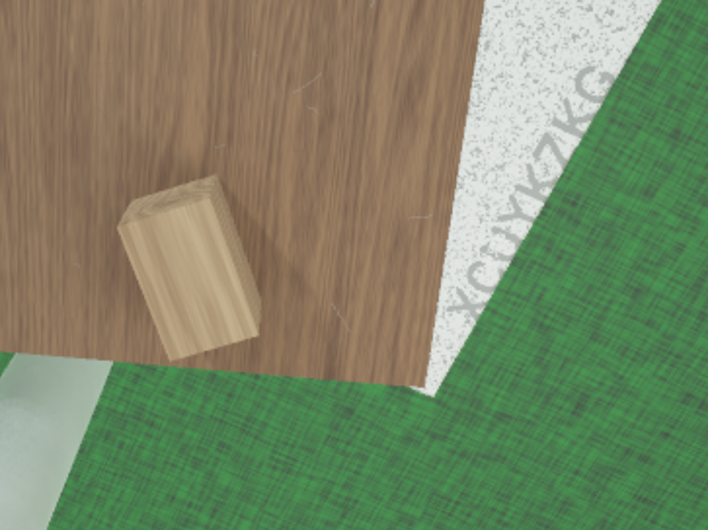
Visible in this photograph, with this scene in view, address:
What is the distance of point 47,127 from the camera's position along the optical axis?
0.384 m

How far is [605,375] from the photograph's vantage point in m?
1.182

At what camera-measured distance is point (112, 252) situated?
0.402 metres

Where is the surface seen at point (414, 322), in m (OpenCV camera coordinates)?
(0.025, 0.025, 0.421)

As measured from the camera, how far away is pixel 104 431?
3.834 feet

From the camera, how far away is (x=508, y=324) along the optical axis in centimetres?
115.3

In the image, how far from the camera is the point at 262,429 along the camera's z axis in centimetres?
118.0

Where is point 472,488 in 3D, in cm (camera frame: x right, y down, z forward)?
(14.6, 27.5, 122.3)

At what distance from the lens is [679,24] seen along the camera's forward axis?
105.1 centimetres

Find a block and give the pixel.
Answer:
(192, 267)

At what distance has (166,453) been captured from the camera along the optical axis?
1183mm
